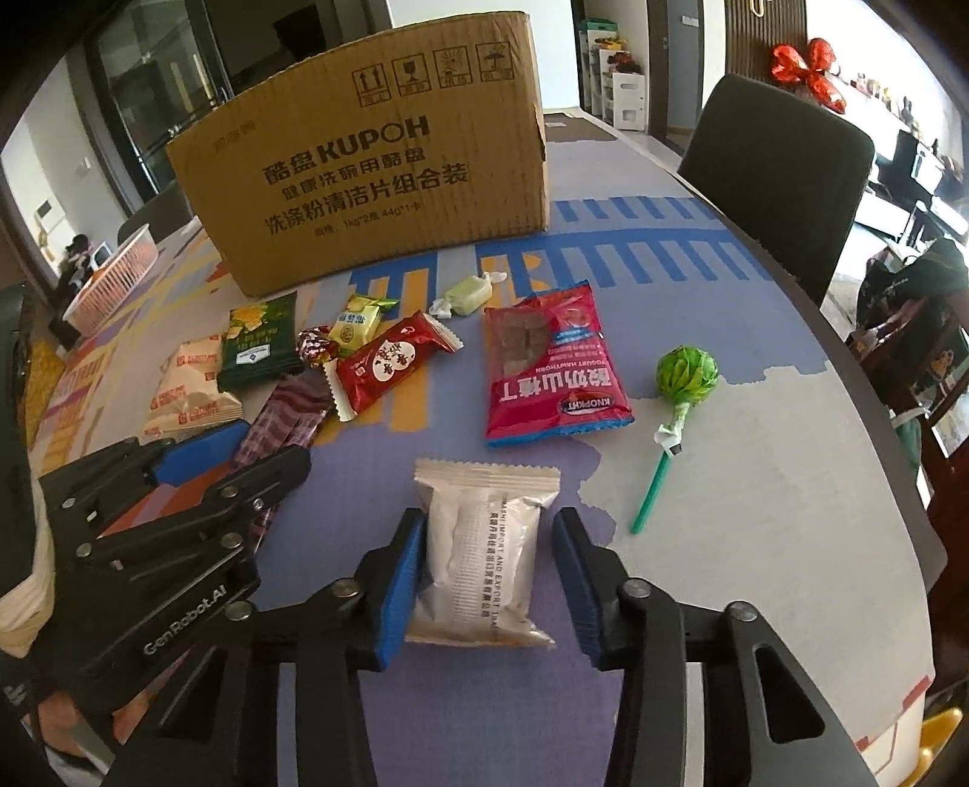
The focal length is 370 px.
In the camera's view, should the gripper head left or right to get from the pale beige biscuit packet located at (189, 402) to the red packet located at (550, 364)? Format: JSON
Answer: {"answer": "right"}
In a left-right flipped copy of this picture, which side would the white packet located at (482, 509) be on relative to the pale beige biscuit packet located at (189, 402), right or left? Format: JSON
Answer: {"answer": "left"}
Of the pale beige biscuit packet located at (189, 402) and the white packet located at (482, 509), is the white packet located at (482, 509) the one that isn't nearer the camera? Format: JSON
Answer: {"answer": "no"}
If a grayscale depth render shows close things white and distant things black, which would be whiter, the pale beige biscuit packet located at (189, 402) or the white packet located at (482, 509)? Format: JSON
Answer: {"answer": "the white packet"}
